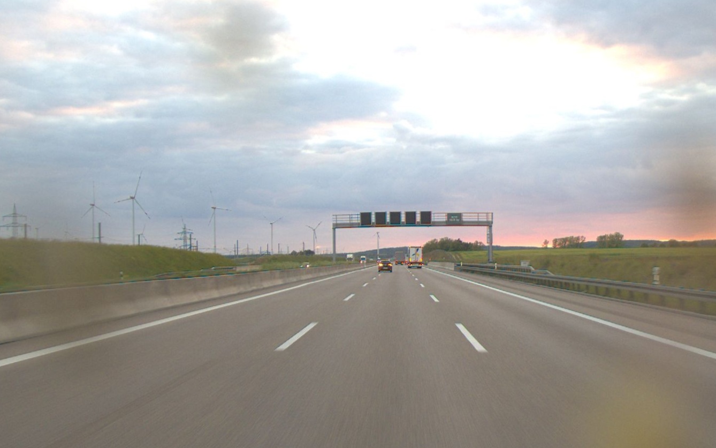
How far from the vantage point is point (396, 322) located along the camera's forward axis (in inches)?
824

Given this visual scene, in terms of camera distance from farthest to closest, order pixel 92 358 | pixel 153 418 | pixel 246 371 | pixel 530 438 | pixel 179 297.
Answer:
pixel 179 297 → pixel 92 358 → pixel 246 371 → pixel 153 418 → pixel 530 438

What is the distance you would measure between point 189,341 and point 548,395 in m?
8.26

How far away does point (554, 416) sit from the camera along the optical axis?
8418 mm

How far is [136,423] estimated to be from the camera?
8089mm

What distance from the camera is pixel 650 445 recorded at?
714 cm

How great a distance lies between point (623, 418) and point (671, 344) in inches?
326

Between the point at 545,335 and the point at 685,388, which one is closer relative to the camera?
the point at 685,388

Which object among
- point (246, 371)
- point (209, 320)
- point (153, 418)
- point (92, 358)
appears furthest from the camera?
point (209, 320)

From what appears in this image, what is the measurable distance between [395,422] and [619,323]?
46.1ft

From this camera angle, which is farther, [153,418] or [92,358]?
[92,358]

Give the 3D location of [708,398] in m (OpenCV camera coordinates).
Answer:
(3.96, 1.88, 9.48)

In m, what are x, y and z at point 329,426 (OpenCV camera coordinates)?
(-0.26, 1.77, 7.91)

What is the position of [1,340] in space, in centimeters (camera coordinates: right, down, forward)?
(-603, 189, 1507)

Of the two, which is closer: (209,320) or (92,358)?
(92,358)

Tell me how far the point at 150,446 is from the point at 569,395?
4867mm

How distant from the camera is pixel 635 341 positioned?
16549mm

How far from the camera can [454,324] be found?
20.4m

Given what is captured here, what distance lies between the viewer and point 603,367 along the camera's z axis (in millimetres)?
12319

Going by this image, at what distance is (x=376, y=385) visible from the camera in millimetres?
10515

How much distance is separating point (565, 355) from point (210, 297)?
19.5 m

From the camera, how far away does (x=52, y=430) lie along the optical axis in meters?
7.77

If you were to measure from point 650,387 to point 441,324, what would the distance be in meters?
10.1
